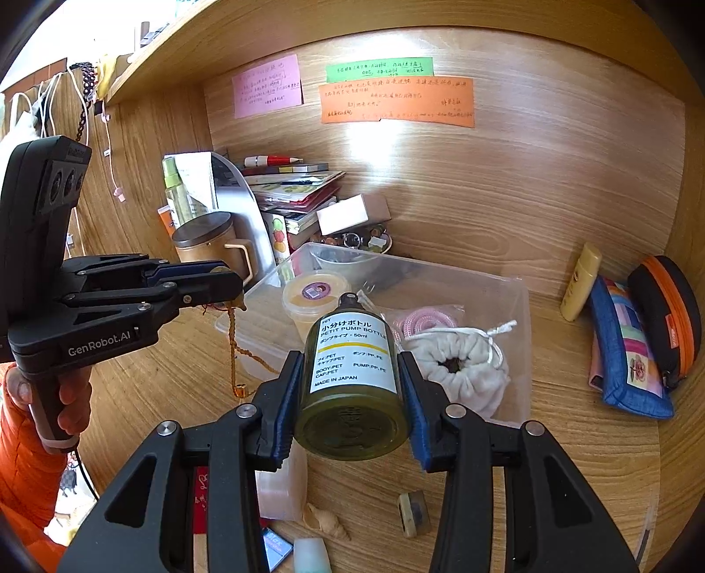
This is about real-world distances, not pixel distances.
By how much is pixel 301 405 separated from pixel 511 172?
33.1 centimetres

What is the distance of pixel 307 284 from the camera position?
0.273 metres

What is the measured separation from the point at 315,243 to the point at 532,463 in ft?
1.011

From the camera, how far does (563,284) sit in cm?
29.5

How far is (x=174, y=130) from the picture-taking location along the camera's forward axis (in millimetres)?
350

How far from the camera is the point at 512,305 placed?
245 mm

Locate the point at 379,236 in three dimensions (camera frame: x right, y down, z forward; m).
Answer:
(0.042, -0.076, 0.356)

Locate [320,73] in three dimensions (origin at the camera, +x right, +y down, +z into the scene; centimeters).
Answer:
(-3.9, -30.2, 28.5)

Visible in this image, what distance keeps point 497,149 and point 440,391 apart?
0.301 meters

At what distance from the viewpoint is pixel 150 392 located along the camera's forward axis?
0.240 metres

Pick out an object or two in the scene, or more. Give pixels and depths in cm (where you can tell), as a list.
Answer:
- white drawstring pouch (463, 375): 13.3 cm
- shell (326, 520): 13.8 cm
- blue pouch (626, 348)
- small stamp (414, 514): 12.9 cm
- yellow tube (582, 282): 23.7 cm
- green pump bottle (353, 379): 8.2 cm

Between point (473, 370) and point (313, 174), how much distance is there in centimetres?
30.9

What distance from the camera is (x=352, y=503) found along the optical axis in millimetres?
158

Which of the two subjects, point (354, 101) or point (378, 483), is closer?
point (378, 483)

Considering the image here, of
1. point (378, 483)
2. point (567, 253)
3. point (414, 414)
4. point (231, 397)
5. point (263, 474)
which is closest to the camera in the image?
point (414, 414)

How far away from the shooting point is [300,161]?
0.365m

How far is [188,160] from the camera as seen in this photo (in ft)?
0.882

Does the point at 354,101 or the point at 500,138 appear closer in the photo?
the point at 500,138
